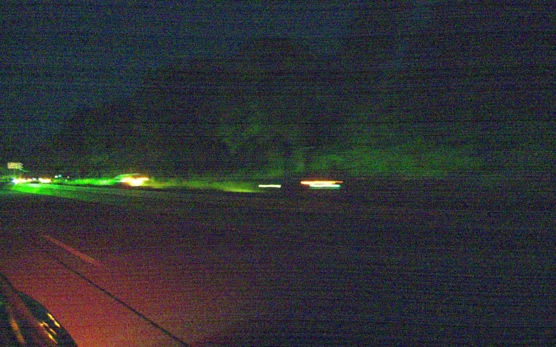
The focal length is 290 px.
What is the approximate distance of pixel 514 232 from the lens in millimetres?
5161

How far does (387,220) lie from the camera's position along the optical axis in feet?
20.9

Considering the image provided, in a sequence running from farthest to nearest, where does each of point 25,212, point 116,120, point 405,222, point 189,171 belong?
point 116,120
point 189,171
point 25,212
point 405,222

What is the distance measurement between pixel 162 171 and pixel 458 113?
4489 cm

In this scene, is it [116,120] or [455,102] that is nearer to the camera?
[455,102]

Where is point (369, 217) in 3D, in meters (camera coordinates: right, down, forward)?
(2.09, 0.95, 6.32)

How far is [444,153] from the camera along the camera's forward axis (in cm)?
2286

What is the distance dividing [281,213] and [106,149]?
194ft

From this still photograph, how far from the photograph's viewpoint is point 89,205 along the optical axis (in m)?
15.0

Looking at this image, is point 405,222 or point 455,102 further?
point 455,102

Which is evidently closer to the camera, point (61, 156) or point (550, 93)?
point (550, 93)

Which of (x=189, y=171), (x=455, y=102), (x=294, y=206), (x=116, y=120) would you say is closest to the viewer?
(x=294, y=206)

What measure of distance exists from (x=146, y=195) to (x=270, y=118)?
15.5 meters

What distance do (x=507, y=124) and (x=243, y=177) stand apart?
27592 mm

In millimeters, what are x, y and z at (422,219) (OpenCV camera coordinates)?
(2907, 880, 5631)

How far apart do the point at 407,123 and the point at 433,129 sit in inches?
90.5

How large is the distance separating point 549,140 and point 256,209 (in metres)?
20.8

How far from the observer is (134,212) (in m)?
12.2

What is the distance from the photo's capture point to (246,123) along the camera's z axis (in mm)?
26853

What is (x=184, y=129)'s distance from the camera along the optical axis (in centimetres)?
4153

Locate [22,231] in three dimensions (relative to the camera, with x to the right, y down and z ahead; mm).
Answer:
(-6982, 1593, 8031)

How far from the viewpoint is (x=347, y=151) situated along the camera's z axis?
3173 cm

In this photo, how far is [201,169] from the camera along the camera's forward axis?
45358 mm
